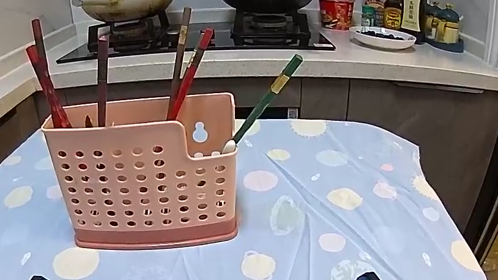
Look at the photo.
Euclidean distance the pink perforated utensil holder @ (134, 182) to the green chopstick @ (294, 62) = 186 millimetres
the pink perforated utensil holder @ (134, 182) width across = 180 millimetres
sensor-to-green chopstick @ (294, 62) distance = 287 millimetres
